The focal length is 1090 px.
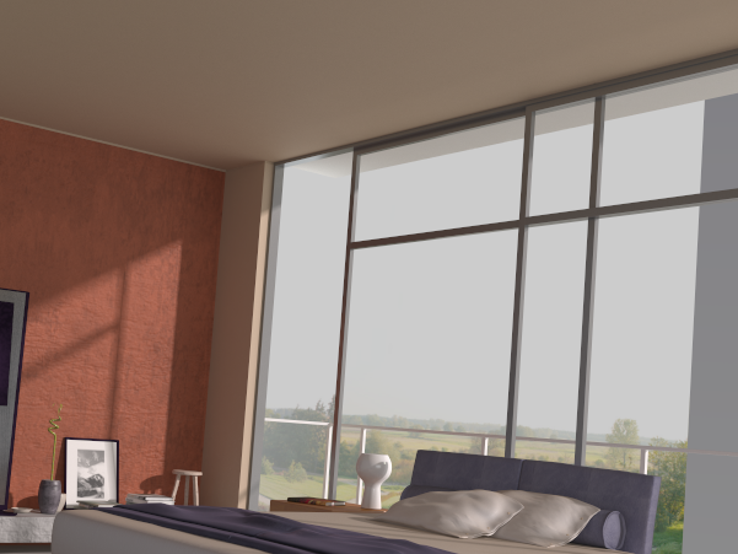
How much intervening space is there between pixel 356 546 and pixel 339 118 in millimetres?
3976

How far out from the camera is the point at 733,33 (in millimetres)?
5649

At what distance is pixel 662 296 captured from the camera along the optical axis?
25967 mm

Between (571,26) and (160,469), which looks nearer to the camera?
(571,26)

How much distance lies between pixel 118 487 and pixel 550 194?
1928 cm

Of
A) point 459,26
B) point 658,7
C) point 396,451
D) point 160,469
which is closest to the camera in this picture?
point 658,7

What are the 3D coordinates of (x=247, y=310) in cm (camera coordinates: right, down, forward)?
(-98, 27, 877)

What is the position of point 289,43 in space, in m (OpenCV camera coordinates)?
(-0.45, -1.29, 6.14)

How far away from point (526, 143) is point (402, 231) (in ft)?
62.8

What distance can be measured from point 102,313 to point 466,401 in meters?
17.8

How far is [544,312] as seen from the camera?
84.8 feet

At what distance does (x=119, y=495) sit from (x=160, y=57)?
3683 mm

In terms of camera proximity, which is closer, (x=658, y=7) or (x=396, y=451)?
(x=658, y=7)

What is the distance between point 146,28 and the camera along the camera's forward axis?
19.8 ft

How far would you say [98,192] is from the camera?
851 cm

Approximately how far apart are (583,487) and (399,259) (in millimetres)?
20378

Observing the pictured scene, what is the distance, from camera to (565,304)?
85.0ft

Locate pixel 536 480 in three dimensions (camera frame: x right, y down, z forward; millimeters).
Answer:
(896, 1096, 5858)

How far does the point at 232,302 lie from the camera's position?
29.3ft

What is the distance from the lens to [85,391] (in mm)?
8316

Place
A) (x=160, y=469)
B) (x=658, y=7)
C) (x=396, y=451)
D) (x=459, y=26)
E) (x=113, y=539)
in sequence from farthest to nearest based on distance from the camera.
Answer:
(x=396, y=451) > (x=160, y=469) > (x=459, y=26) > (x=658, y=7) > (x=113, y=539)

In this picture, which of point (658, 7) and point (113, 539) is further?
point (658, 7)

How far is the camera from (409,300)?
84.7 feet
